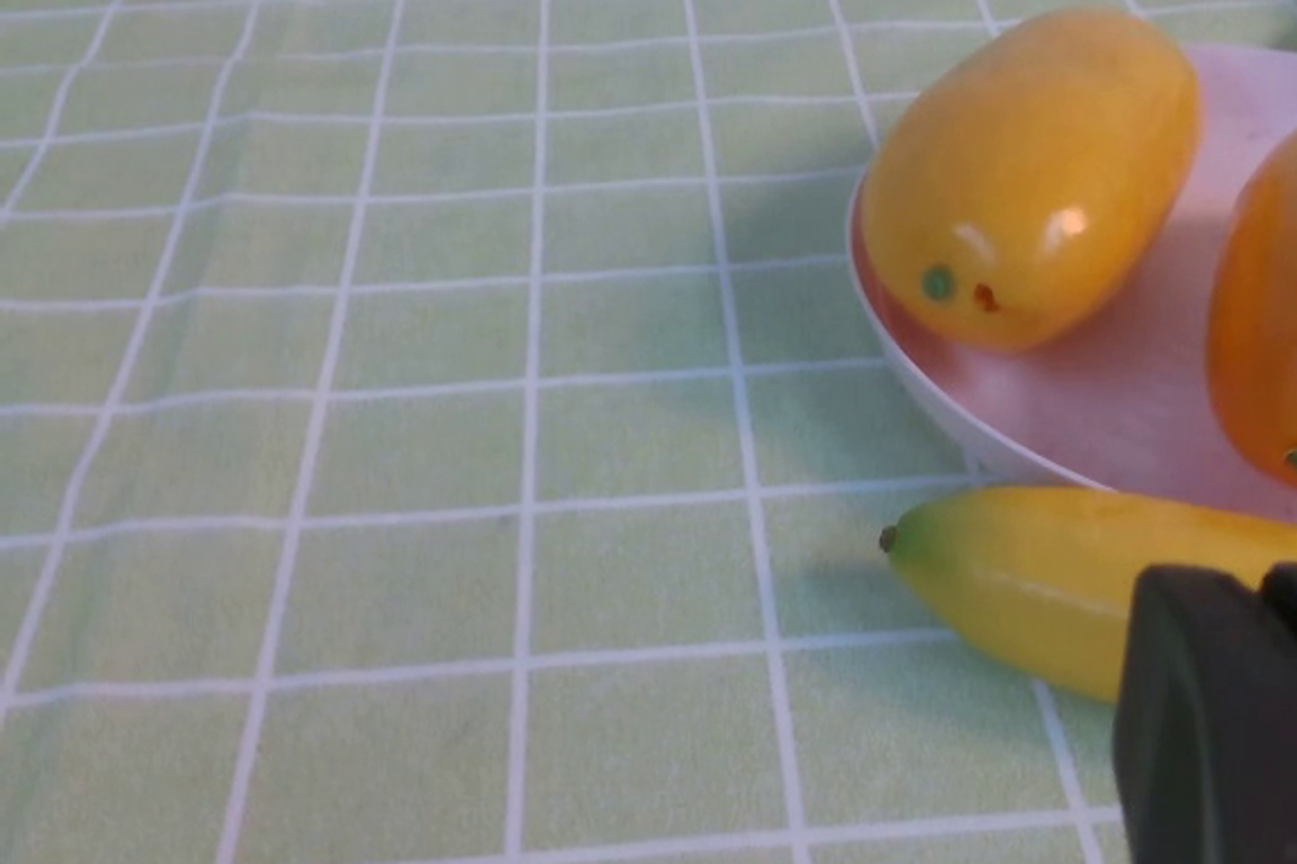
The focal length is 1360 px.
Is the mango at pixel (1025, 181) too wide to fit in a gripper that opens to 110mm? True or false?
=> False
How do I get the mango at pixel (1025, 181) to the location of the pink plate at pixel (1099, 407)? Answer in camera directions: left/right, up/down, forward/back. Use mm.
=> Right 23mm / down 45mm / forward 31mm
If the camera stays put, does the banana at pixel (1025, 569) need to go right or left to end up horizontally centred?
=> Left
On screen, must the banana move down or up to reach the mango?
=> Up
